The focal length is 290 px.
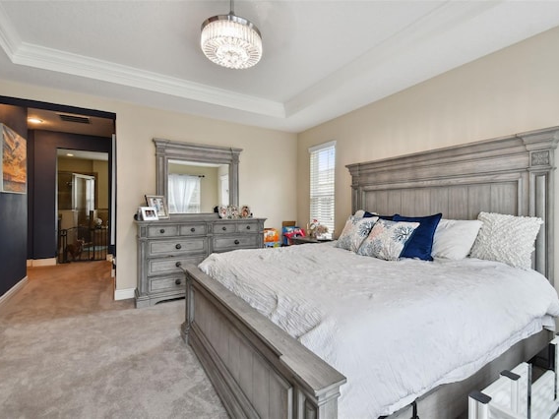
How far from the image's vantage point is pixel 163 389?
1931 millimetres

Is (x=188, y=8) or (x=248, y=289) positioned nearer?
(x=248, y=289)

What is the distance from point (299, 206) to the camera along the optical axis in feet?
16.9

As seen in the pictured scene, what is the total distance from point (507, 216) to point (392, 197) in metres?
1.23

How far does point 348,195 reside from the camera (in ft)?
13.4

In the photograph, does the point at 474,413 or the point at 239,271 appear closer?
the point at 474,413

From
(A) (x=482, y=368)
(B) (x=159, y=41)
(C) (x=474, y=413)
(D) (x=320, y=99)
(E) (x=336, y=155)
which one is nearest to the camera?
(C) (x=474, y=413)

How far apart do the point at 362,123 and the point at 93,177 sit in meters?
7.03

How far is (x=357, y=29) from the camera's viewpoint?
2.44 metres

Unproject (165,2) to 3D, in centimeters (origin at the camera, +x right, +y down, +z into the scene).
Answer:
(-85, -156, 218)

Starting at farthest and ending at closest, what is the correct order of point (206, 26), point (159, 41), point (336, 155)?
point (336, 155), point (159, 41), point (206, 26)

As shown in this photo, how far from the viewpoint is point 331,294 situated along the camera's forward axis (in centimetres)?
142

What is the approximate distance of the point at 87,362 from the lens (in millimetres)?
2291

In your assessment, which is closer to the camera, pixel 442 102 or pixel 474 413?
pixel 474 413

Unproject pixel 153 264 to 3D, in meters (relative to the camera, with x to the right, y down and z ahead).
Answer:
(-1.58, 0.69, 3.65)

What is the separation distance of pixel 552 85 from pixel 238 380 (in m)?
3.06

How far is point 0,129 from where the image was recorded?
353 centimetres

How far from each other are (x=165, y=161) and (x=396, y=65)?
314 cm

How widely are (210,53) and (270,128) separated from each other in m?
2.71

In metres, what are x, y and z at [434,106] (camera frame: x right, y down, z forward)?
(1.64, -1.09, 2.96)

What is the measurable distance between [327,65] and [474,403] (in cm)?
306

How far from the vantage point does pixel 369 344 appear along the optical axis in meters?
1.09

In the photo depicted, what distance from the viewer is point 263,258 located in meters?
2.38
